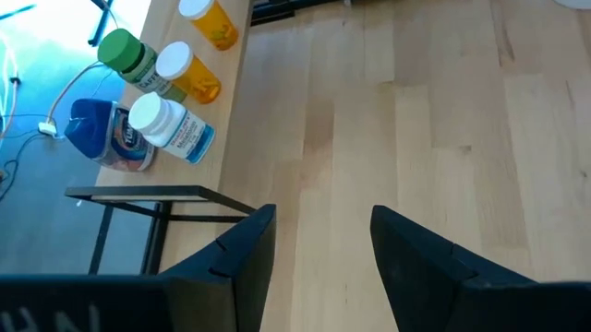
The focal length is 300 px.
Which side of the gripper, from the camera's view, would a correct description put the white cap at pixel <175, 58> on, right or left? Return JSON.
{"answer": "left"}
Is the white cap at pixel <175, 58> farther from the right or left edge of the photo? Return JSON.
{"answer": "right"}
